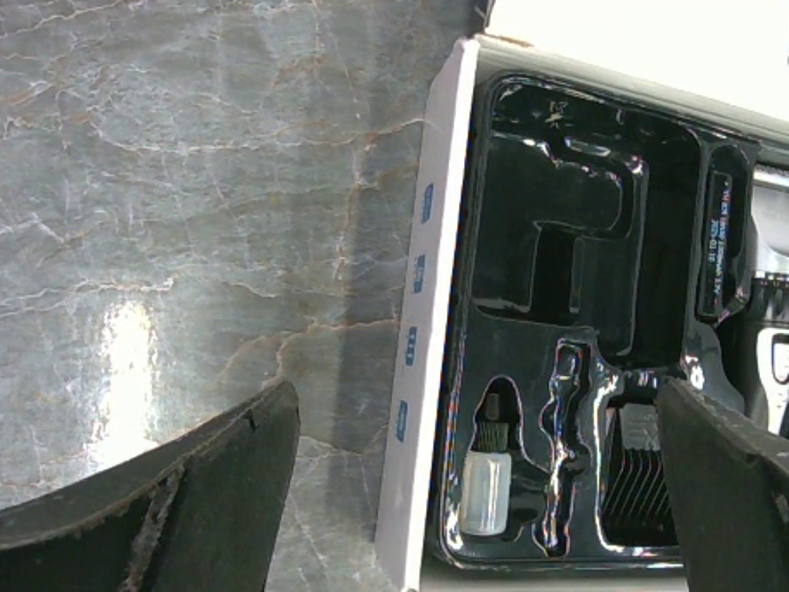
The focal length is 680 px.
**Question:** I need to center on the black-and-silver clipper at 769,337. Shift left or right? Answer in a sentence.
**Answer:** To line up with the black-and-silver clipper at 769,337, the gripper must shift right.

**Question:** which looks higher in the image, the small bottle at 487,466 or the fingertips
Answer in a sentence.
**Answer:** The fingertips are higher in the image.

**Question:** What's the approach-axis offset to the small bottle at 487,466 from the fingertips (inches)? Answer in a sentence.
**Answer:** Measured along the approach axis, the fingertips are short of the small bottle at 487,466 by 1.5 in.

